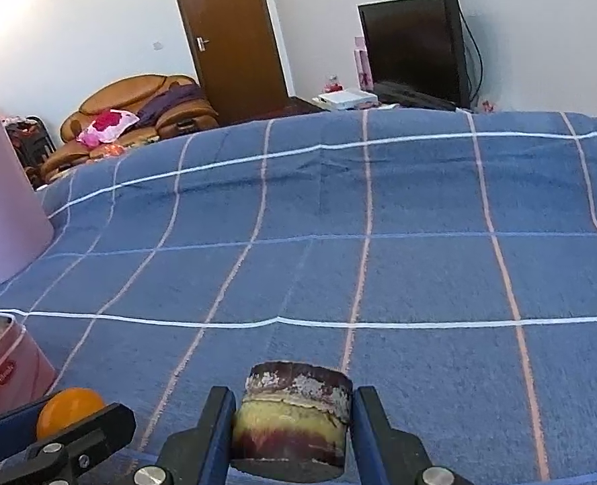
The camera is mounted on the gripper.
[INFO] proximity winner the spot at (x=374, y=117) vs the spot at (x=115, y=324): The spot at (x=115, y=324).
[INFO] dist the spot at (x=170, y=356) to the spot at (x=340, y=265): 120mm.
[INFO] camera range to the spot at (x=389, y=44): 1732mm.
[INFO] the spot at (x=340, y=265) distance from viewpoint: 265mm.
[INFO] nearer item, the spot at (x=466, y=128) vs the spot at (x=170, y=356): The spot at (x=170, y=356).
